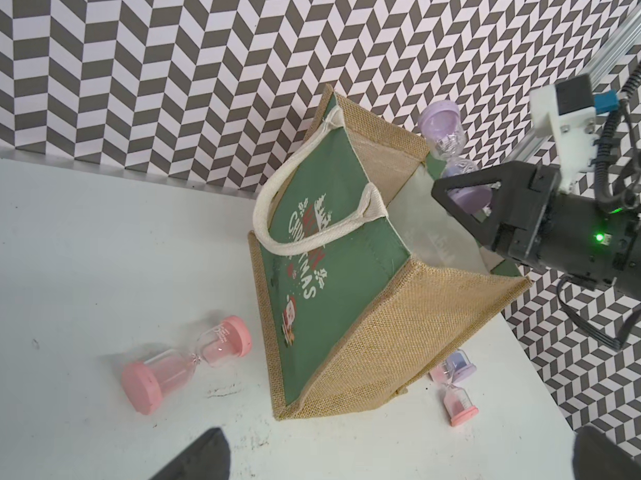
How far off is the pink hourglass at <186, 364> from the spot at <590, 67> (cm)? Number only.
84.2
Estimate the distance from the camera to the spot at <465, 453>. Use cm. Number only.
45.7
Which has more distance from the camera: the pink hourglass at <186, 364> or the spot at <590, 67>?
spot at <590, 67>
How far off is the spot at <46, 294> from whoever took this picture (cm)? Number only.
35.9
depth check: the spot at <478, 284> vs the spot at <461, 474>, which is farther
spot at <461, 474>
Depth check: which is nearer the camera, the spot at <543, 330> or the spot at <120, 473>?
spot at <120, 473>
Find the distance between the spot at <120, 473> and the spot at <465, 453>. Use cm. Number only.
39.7
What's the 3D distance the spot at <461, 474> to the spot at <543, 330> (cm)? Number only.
41.7
